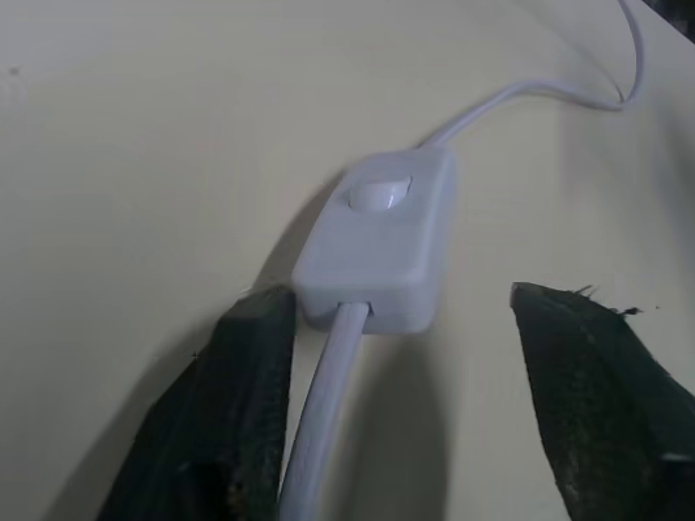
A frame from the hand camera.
Prompt: Using depth, how far is the switch @ [383, 240] from the spot at [352, 303]? (in mm)
Response: 14 mm.

Prompt: Using depth, how far is the spot at [375, 354] from the spot at [118, 487]? (in mm)
Response: 61 mm.

Prompt: Using depth, how far is the spot at [229, 281] from the spot at [77, 478]? (in mm)
Response: 42 mm.

Prompt: Using depth, how far is the spot at [693, 189] from the spot at [285, 331]? (in mm)
Response: 288 mm.

Prompt: The switch @ [383, 240] is how far from the camera? (in mm)
Response: 100 mm.

Prompt: Is the spot at [77, 478] nearer the camera than the spot at [229, 281] is? Yes or no?
Response: Yes.

Prompt: Is the spot at [693, 189] located more distant from the camera compared to the spot at [285, 331]? Yes or no?
Response: Yes.

Prompt: Find the depth of the spot at [352, 303]. (in mm)
Response: 97 mm.

